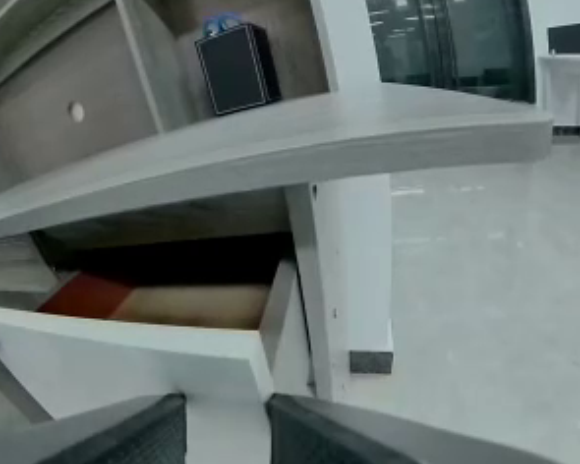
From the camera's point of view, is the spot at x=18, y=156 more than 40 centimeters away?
yes
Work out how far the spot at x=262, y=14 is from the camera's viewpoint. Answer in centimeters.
43.1 centimeters
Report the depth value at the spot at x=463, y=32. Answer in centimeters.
246.6 centimeters
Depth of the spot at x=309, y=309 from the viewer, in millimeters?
167 millimeters
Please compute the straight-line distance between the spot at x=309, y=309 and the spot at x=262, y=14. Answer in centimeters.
48.0 centimeters
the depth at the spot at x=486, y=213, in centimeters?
147.9 centimeters
